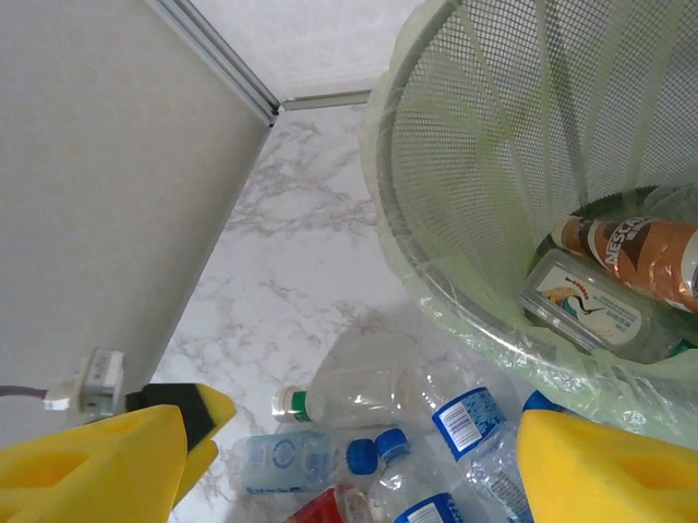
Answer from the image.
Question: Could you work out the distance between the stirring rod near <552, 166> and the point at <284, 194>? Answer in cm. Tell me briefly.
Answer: This photo doesn't show any stirring rod.

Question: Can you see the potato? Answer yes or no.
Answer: no

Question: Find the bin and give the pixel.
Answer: <469, 185>

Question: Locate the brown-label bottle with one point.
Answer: <633, 248>

